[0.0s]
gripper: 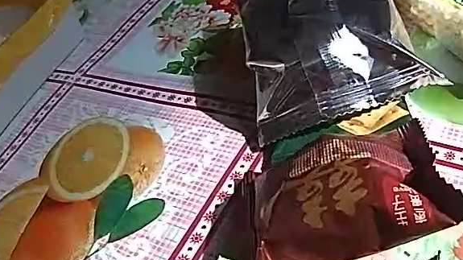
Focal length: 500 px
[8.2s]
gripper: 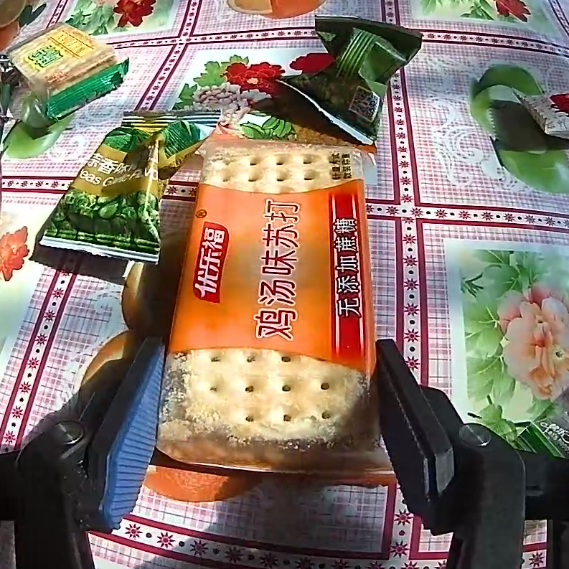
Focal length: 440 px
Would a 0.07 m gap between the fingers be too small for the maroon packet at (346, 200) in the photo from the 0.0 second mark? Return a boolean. false
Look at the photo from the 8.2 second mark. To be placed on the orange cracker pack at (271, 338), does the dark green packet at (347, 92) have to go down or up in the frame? down
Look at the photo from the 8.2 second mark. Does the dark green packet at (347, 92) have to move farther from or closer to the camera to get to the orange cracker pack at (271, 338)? closer
